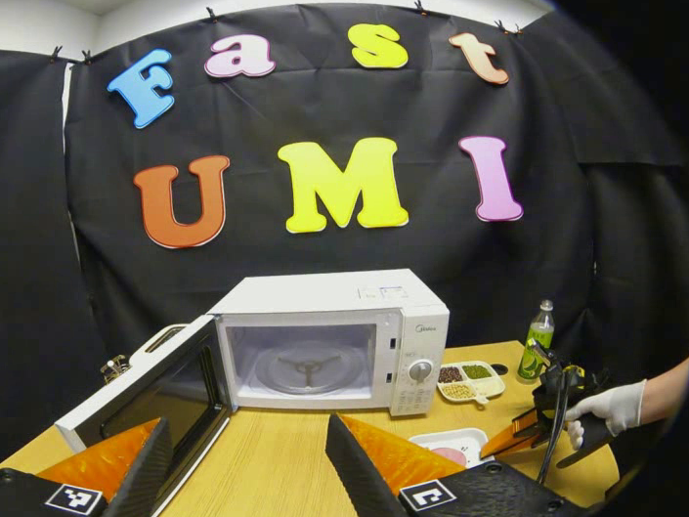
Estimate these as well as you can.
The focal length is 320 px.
Question: Depth of the spot at pixel (438, 295) from the viewer?
Answer: 86.2cm

Question: Depth of the white microwave at (330, 343) from the viewer?
Answer: 67.5cm

Question: Depth of the spot at pixel (97, 372) from the viewer?
Answer: 71.9cm

